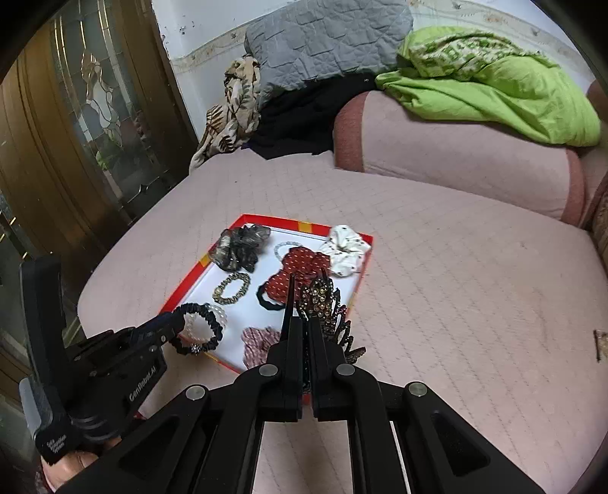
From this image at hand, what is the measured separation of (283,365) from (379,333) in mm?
229

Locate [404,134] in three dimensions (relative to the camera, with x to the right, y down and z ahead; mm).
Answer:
(259, -318, 479)

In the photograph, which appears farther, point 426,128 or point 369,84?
point 369,84

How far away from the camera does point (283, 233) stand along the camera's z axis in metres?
0.434

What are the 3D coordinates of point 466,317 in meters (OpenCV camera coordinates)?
(0.235, 0.078, 0.262)

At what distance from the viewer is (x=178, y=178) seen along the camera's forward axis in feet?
3.553

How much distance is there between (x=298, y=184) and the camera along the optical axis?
57.0 cm

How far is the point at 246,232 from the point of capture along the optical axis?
37.0cm

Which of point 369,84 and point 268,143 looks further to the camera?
point 268,143

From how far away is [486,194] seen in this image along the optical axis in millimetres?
440

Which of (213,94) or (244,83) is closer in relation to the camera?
(244,83)

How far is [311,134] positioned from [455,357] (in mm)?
693

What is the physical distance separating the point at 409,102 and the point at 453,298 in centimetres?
46.7

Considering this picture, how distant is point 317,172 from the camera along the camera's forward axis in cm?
60.4

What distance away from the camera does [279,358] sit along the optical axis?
9.1cm

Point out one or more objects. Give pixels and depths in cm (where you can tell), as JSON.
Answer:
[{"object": "red dotted scrunchie", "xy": [300, 266], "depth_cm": 32.4}, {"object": "white scrunchie", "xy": [345, 248], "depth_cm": 34.4}, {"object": "pink bolster", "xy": [455, 152], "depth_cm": 43.1}, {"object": "red-rimmed tray", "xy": [189, 279], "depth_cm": 37.1}, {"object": "gold bead bracelet", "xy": [230, 289]}, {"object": "thin black scrunchie", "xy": [207, 327], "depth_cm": 21.9}]

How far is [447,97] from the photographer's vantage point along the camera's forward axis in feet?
1.181

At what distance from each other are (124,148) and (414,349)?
1256mm
